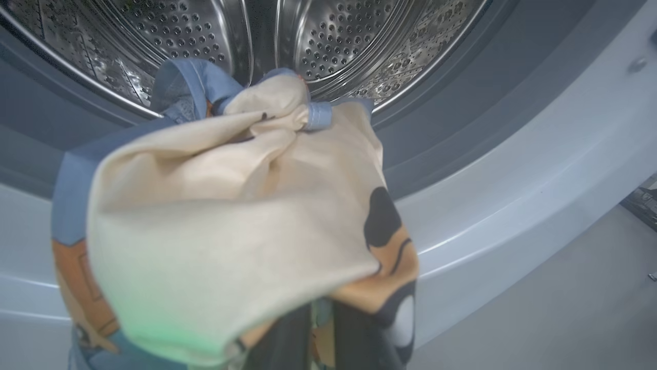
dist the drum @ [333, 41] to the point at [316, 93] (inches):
4
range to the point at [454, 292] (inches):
9
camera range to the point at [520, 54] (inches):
5
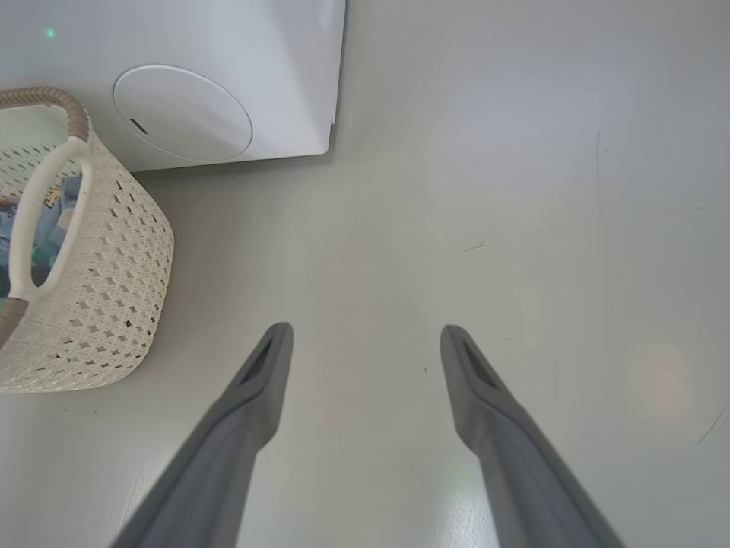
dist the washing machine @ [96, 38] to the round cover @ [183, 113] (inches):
3
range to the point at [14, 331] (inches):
7
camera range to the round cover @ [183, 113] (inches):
12
